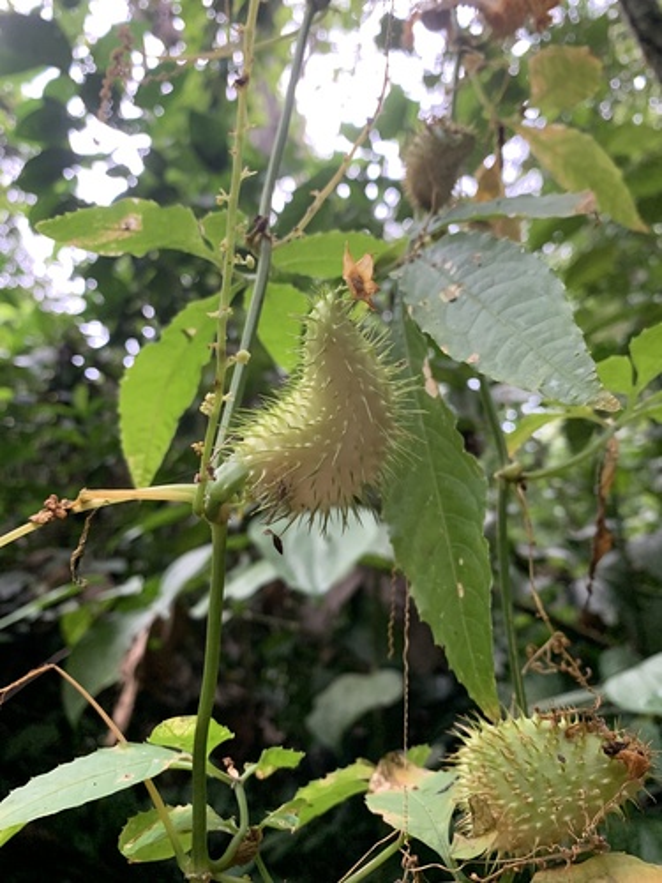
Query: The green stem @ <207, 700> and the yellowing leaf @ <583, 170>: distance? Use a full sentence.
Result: Measured in 3D, the distance from the green stem @ <207, 700> to the yellowing leaf @ <583, 170> is 0.166m.
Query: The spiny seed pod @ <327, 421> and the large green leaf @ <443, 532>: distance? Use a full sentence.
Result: Measured in 3D, the distance from the spiny seed pod @ <327, 421> to the large green leaf @ <443, 532> is 0.044m.
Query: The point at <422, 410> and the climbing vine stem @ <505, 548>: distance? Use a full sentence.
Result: Measured in 3D, the distance from the point at <422, 410> to the climbing vine stem @ <505, 548> is 0.035m.
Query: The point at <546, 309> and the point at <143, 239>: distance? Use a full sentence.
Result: Measured in 3D, the distance from the point at <546, 309> to the point at <143, 239> is 0.088m.
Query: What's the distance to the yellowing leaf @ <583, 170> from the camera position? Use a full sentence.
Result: The yellowing leaf @ <583, 170> has a depth from the camera of 0.301m.
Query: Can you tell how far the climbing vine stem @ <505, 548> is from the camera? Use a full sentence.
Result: The photo places the climbing vine stem @ <505, 548> at a depth of 0.252m.
